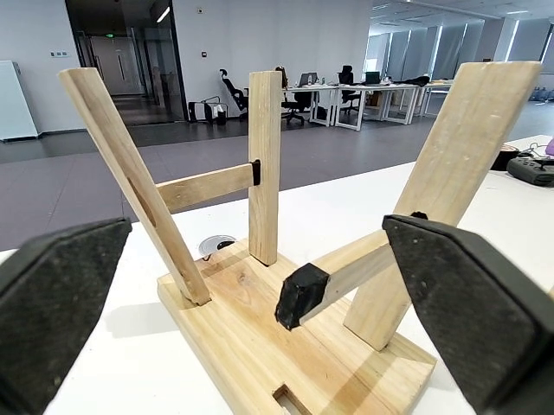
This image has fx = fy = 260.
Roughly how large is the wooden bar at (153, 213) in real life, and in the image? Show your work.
Physical span ≈ 20.9 cm
Endpoints: (75, 69), (202, 303)
Apparent span = √((202 - 75)² + (303 - 69)²) = 266 px
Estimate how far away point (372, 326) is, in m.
0.218
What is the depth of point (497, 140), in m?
0.148
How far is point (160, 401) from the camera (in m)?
0.200
